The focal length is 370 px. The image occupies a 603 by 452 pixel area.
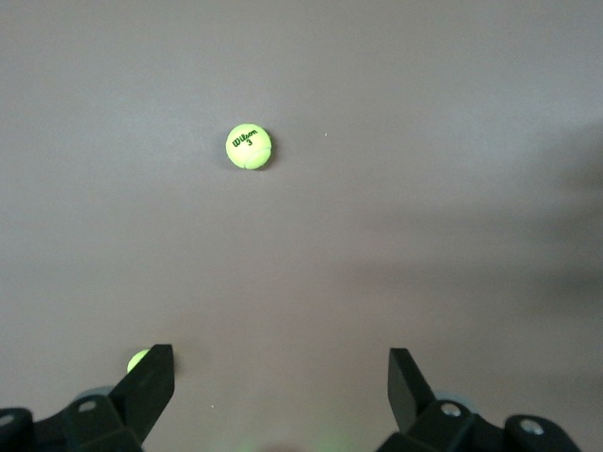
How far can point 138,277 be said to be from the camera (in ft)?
2.07

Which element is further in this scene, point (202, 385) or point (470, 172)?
point (202, 385)

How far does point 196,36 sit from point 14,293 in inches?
21.38

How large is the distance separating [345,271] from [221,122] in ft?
1.05

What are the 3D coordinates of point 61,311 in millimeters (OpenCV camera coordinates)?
(-431, 144, 643)

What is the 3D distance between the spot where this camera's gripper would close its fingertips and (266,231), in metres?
0.46

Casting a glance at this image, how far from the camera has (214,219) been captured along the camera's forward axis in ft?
2.02

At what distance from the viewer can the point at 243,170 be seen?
0.60 metres

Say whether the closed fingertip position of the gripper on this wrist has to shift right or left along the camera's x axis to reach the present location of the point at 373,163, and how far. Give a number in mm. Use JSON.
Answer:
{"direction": "right", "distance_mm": 123}

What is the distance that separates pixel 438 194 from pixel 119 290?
571 millimetres

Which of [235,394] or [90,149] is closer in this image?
[90,149]

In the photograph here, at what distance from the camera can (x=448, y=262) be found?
62.0 centimetres

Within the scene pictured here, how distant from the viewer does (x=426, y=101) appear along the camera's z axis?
580 millimetres

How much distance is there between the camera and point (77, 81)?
1.908 feet

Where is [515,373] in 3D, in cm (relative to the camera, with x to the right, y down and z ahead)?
(37.9, 25.7, 64.9)

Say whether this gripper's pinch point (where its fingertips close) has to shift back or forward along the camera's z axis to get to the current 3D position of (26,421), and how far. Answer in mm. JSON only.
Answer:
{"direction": "back", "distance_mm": 64}

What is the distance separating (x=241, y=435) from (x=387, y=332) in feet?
1.10

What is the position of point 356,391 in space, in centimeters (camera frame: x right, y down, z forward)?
(9.5, 29.2, 65.9)

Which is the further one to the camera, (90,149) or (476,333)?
(476,333)

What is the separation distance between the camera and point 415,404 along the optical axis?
0.372ft

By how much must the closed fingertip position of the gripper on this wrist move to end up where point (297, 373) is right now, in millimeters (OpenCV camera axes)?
(-3, 196, 491)

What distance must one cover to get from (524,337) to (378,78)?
0.51m

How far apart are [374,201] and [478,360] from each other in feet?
1.12

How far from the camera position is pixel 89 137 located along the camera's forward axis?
59.6cm

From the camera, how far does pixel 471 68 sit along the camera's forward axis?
22.47 inches
